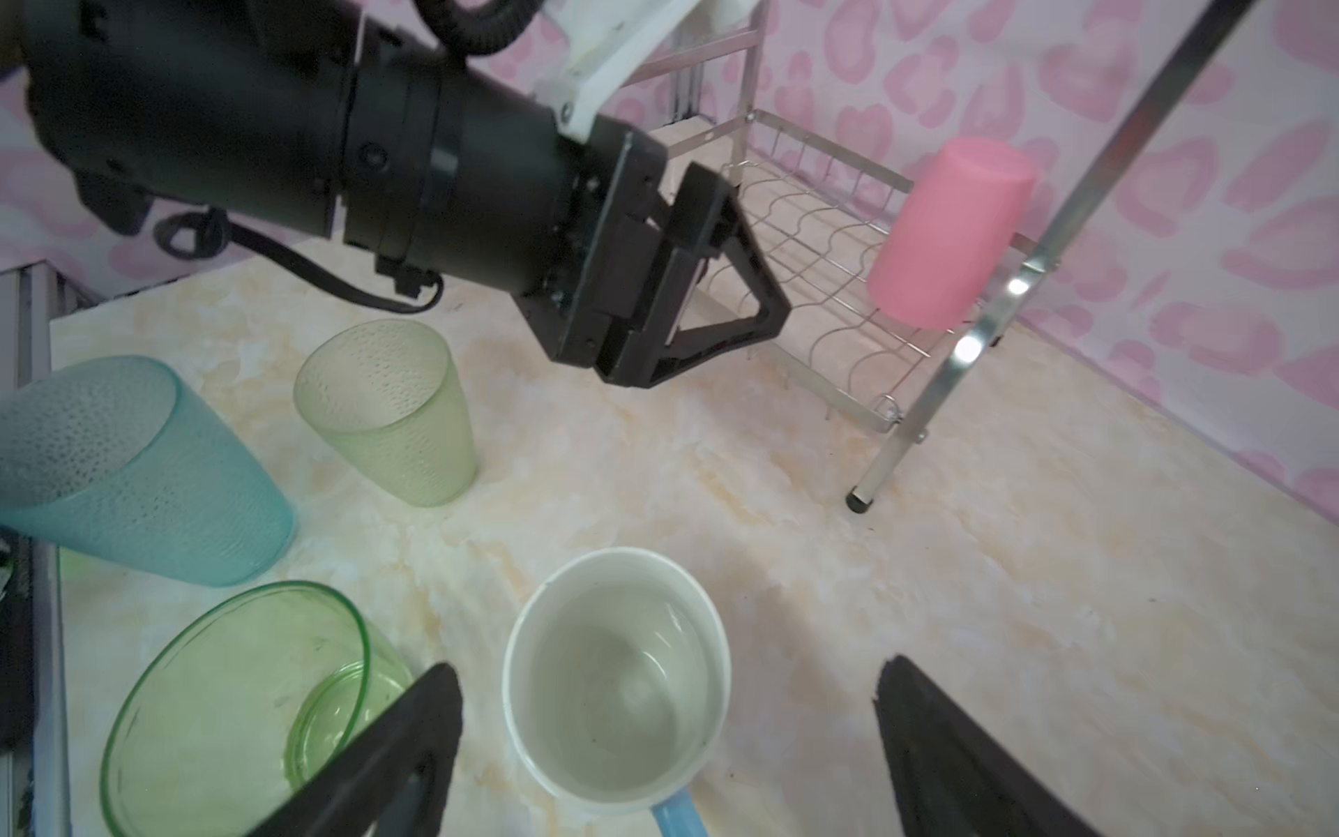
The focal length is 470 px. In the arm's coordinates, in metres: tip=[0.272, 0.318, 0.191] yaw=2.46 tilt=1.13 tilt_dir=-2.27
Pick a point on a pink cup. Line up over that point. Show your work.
Pink cup: pixel (946, 245)
Going straight down, the gripper lands at: (647, 761)
Offset right in the picture ≈ 0.201 m
Offset up in the picture ≈ 0.266 m
Picture right, in the arm's axes = (cos(yaw), sin(yaw)) = (cos(2.46), sin(2.46)) = (-0.777, 0.630)
Picture up, in the arm's axes = (-sin(yaw), cos(yaw)) = (-0.630, -0.777)
Move = offset right * picture right + offset up * picture up = 0.201 * (-0.777, 0.630) + 0.266 * (-0.630, -0.777) = (-0.324, -0.080) m
Goal = tip + move = (0.272, 0.318) + (-0.324, -0.080) = (-0.052, 0.238) m
Length of the move = sqrt((-0.324)^2 + (-0.080)^2) = 0.334 m
Lined up before the move (within 0.02 m)? 0.334 >= 0.02, so no
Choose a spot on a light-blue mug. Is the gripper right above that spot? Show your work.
Light-blue mug: pixel (616, 667)
Going straight down, the gripper lands at: (647, 761)
Offset right in the picture ≈ -0.018 m
Offset up in the picture ≈ 0.042 m
Picture right, in the arm's axes = (cos(yaw), sin(yaw)) = (cos(2.46), sin(2.46)) = (-0.777, 0.630)
Picture up, in the arm's axes = (-sin(yaw), cos(yaw)) = (-0.630, -0.777)
Move = offset right * picture right + offset up * picture up = -0.018 * (-0.777, 0.630) + 0.042 * (-0.630, -0.777) = (-0.012, -0.044) m
Goal = tip + move = (0.272, 0.318) + (-0.012, -0.044) = (0.260, 0.274) m
Length of the move = sqrt((-0.012)^2 + (-0.044)^2) = 0.046 m
Lined up (within 0.02 m)? 0.046 >= 0.02, so no
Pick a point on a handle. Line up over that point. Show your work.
Handle: pixel (681, 812)
Going straight down, the gripper lands at: (647, 761)
Offset right in the picture ≈ 0.010 m
Offset up in the picture ≈ -0.019 m
Picture right, in the arm's axes = (cos(yaw), sin(yaw)) = (cos(2.46), sin(2.46)) = (-0.777, 0.630)
Picture up, in the arm's axes = (-sin(yaw), cos(yaw)) = (-0.630, -0.777)
Move = offset right * picture right + offset up * picture up = 0.010 * (-0.777, 0.630) + (-0.019) * (-0.630, -0.777) = (0.004, 0.021) m
Goal = tip + move = (0.272, 0.318) + (0.004, 0.021) = (0.276, 0.339) m
Length of the move = sqrt(0.004^2 + 0.021^2) = 0.021 m
Lined up before the move (within 0.02 m)? 0.021 >= 0.02, so no
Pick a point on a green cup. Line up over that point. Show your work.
Green cup: pixel (281, 672)
Going straight down, the gripper lands at: (647, 761)
Offset right in the picture ≈ -0.177 m
Offset up in the picture ≈ 0.032 m
Picture right, in the arm's axes = (cos(yaw), sin(yaw)) = (cos(2.46), sin(2.46)) = (-0.777, 0.630)
Picture up, in the arm's axes = (-sin(yaw), cos(yaw)) = (-0.630, -0.777)
Move = offset right * picture right + offset up * picture up = -0.177 * (-0.777, 0.630) + 0.032 * (-0.630, -0.777) = (0.117, -0.136) m
Goal = tip + move = (0.272, 0.318) + (0.117, -0.136) = (0.389, 0.182) m
Length of the move = sqrt(0.117^2 + (-0.136)^2) = 0.179 m
Lined up before the move (within 0.02 m)? 0.179 >= 0.02, so no
